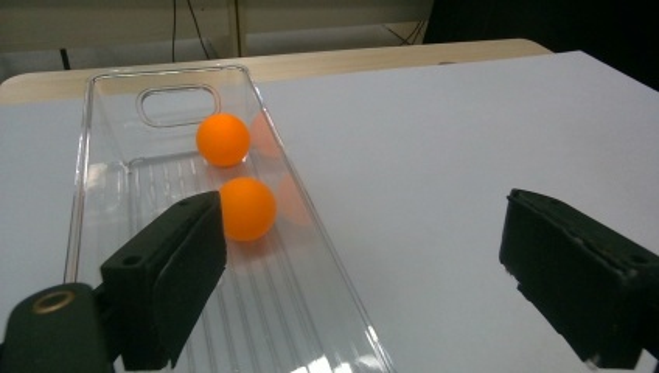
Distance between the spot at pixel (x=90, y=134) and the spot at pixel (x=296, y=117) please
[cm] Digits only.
18.3

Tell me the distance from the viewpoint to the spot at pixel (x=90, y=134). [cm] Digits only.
18.2

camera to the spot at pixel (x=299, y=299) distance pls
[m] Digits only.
0.205

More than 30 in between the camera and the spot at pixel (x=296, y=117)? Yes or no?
No.

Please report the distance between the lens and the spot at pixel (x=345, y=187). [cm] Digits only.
27.6

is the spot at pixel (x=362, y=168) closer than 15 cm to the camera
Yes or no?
No.

